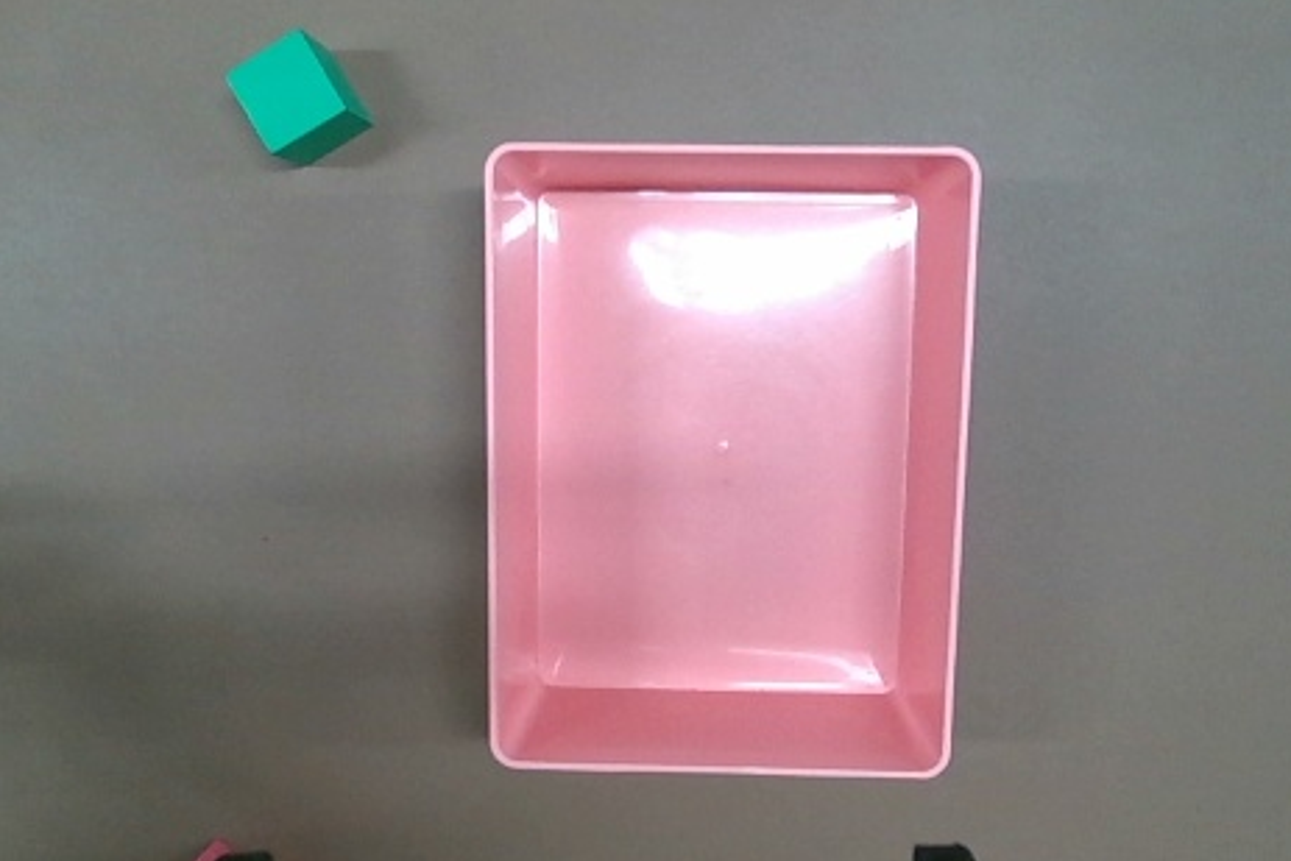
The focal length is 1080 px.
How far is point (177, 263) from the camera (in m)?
0.634
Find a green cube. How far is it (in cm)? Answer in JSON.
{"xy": [296, 96], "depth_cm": 56.6}
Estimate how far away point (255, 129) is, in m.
0.621
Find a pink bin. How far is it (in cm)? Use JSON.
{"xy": [731, 154], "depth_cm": 53.0}
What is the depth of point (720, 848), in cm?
67.6
